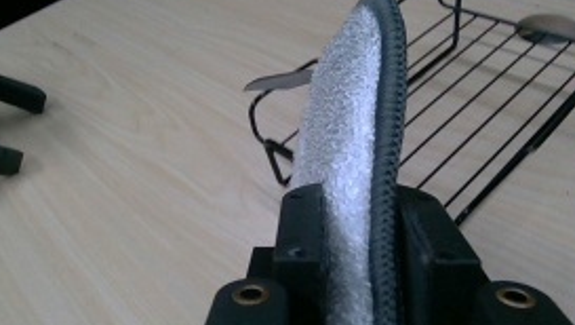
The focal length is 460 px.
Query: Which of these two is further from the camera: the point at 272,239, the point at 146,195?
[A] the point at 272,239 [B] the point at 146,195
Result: [B] the point at 146,195
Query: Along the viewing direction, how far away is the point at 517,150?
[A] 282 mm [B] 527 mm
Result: [A] 282 mm
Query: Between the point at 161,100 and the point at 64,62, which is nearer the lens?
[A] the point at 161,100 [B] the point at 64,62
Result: [A] the point at 161,100
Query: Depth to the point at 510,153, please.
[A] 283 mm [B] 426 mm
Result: [A] 283 mm
